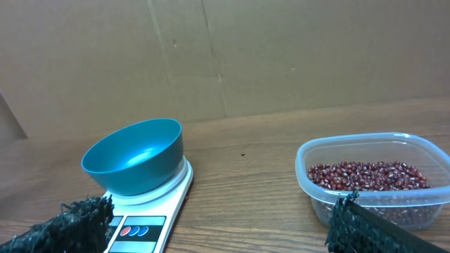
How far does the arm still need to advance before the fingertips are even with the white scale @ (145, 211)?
Roughly 185 mm ahead of the tips.
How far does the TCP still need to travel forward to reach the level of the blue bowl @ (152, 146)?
Close to 326 mm.
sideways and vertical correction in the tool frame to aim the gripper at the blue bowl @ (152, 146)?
The sideways and vertical offset from the gripper's axis to the blue bowl @ (152, 146) is 144 mm to the left and 157 mm down.
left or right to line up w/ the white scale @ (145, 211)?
Left!
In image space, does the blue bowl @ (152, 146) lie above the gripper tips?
Yes.
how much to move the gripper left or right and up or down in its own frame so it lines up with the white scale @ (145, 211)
To line the gripper up with the white scale @ (145, 211) in its own frame, it should move 118 mm to the left and 189 mm down.
